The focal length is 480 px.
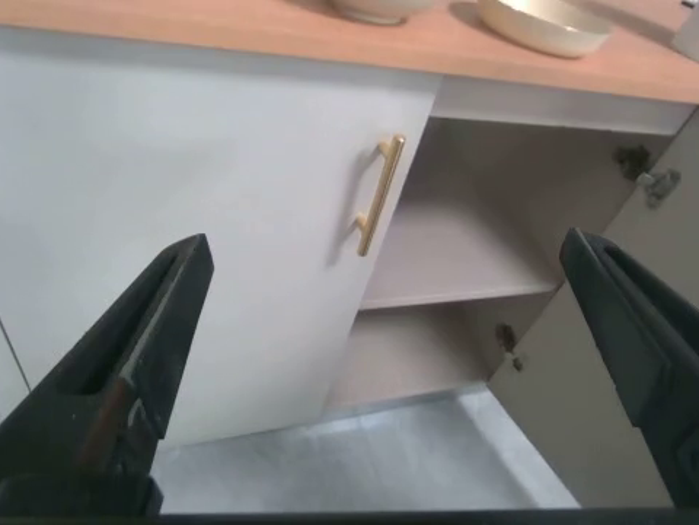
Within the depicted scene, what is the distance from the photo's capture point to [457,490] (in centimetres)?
93.7

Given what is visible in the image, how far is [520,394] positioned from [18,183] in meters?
0.871

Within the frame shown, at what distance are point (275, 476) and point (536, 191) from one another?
0.705 metres

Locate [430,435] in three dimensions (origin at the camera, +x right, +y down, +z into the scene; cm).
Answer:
(17.5, 37.2, 101.4)

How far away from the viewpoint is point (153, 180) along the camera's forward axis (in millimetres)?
415

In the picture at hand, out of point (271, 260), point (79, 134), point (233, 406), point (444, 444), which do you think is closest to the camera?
point (79, 134)

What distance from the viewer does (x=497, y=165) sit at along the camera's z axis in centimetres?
91.9

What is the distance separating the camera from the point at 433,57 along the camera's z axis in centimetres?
39.5

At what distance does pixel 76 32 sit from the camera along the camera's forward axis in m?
0.306

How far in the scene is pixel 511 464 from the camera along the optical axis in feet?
3.287

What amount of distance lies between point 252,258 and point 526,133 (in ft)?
1.906

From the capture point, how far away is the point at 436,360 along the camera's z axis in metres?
0.999

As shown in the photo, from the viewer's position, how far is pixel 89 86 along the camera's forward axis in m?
0.346

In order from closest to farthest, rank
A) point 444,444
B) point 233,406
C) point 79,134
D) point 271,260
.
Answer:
point 79,134, point 271,260, point 233,406, point 444,444

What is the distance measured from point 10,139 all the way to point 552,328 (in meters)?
0.809

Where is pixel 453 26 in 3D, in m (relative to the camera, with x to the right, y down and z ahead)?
(0.099, -0.223, 0.450)

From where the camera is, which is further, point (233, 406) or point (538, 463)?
point (538, 463)

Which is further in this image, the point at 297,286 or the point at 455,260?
the point at 455,260

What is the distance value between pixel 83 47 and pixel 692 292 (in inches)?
28.86

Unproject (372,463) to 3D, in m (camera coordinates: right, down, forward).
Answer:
(0.046, 0.401, 0.941)

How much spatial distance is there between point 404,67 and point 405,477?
2.633ft

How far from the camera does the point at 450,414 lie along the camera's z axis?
1.060 m

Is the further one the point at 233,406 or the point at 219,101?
the point at 233,406
